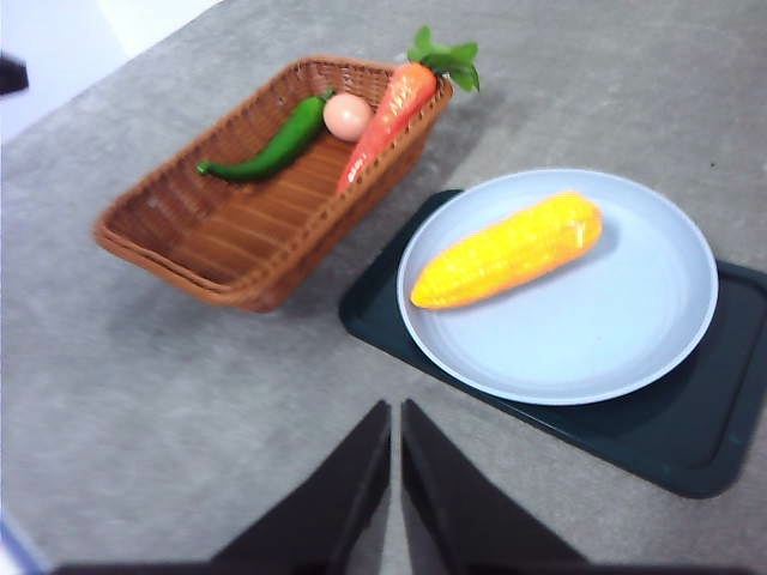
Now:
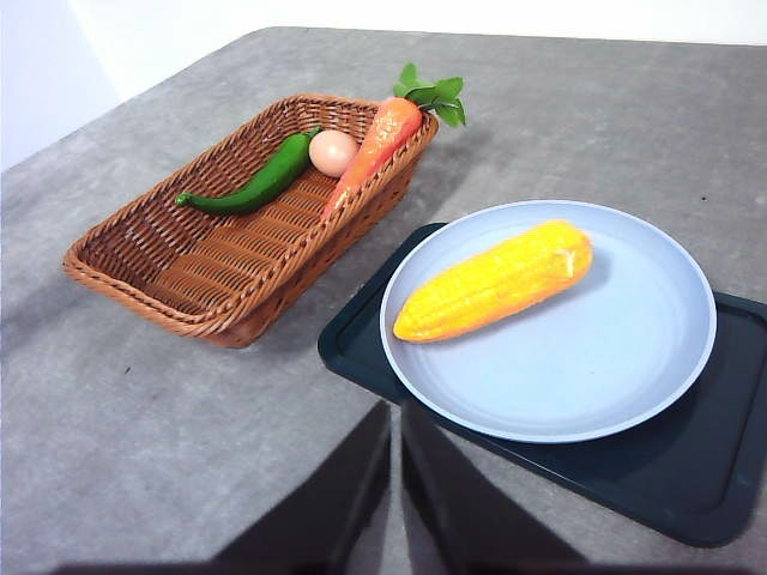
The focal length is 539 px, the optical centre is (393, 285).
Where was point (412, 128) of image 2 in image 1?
[427, 94]
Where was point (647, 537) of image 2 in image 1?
[645, 489]
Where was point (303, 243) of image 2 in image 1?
[324, 214]
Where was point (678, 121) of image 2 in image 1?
[693, 83]
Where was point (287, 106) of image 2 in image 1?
[300, 67]
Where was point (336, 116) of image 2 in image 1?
[349, 78]
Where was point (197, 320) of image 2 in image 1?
[227, 290]
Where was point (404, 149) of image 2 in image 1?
[419, 116]
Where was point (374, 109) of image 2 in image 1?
[388, 73]
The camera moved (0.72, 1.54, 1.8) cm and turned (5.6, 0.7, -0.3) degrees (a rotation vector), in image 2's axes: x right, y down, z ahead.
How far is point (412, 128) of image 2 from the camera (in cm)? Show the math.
Match in image 1: (427, 94)
Lens distortion: small
Without the rotation = (427, 94) rotated by (-5.6, -0.7, 0.3) degrees = (420, 152)
Parallax in y = 152 − 128 = 24 px
Pixels from centre = 152 − 285 = -133 px
Depth = (focal length × move down − pixels from centre × move ahead) ÷ parallax = (539 × 1.54 − (-133) × 1.8) ÷ 24 = (830.06 − (-239.4)) ÷ 24 = 1069.46 ÷ 24 = 44.6 cm
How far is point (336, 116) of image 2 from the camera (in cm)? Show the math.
Match in image 1: (349, 78)
Lens distortion: small
Without the rotation = (349, 78) rotated by (-5.6, -0.7, 0.3) degrees = (345, 136)
Parallax in y = 136 − 116 = 20 px
Pixels from centre = 136 − 285 = -149 px
Depth = (focal length × move down − pixels from centre × move ahead) ÷ parallax = (539 × 1.54 − (-149) × 1.8) ÷ 20 = (830.06 − (-268.2)) ÷ 20 = 1098.26 ÷ 20 = 54.9 cm
